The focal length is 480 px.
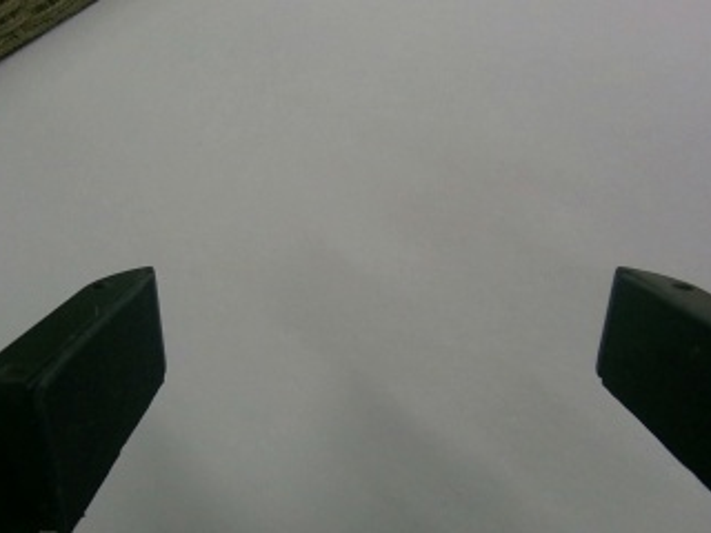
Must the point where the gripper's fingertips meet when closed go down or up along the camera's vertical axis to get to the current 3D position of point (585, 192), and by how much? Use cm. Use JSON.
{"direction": "up", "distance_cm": 4.0}

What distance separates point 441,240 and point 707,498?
128 mm

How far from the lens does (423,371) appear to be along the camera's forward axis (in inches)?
7.51

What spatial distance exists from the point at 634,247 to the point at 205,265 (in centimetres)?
18.9

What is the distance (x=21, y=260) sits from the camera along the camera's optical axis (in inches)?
9.65

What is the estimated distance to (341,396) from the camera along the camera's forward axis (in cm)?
19.0

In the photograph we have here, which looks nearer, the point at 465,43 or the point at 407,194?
the point at 407,194

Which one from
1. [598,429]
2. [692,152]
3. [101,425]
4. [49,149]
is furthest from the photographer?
[49,149]

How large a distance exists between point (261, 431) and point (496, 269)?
0.385 ft

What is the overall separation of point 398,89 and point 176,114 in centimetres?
13.2

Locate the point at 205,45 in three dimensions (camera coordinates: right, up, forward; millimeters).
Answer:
(-100, 147, 315)

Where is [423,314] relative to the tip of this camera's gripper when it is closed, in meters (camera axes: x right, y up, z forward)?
(0.024, -0.013, 0.090)

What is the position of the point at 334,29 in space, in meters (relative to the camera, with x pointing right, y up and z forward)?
(-0.014, 0.150, 0.304)

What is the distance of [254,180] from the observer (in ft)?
0.824

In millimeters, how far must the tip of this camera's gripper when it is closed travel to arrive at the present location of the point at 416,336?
91

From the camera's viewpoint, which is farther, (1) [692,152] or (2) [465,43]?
(2) [465,43]

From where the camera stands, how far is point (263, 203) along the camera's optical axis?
0.243 meters

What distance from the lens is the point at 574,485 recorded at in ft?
0.542

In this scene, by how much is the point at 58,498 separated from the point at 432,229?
184 millimetres

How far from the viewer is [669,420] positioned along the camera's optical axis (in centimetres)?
8.2

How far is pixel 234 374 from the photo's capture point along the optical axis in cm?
20.0

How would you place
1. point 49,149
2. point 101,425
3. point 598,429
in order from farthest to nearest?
point 49,149
point 598,429
point 101,425

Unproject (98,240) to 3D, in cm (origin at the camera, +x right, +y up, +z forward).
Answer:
(-13.4, 1.3, 24.5)

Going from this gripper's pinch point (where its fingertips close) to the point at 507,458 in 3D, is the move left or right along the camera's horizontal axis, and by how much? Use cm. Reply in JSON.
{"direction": "right", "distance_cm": 4.9}

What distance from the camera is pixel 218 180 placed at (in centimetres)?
25.4

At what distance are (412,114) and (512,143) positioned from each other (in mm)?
54

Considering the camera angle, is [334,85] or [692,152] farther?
[334,85]
